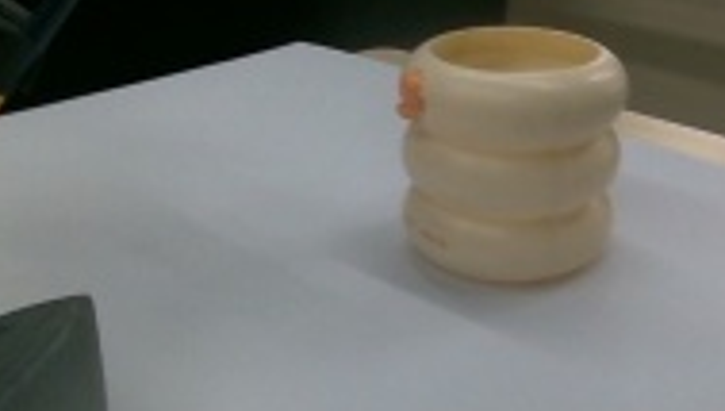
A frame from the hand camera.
How much extra distance from the camera does pixel (13, 286) have compared with pixel (316, 355)?
A. 106 mm
B. 62 mm
=> B
Does the gap between the lens and pixel (82, 140) exceed 300 mm?
A. Yes
B. No
=> A
Given 1000 mm, is pixel (669, 113) nearer the camera than that?
A. Yes
B. No
=> B
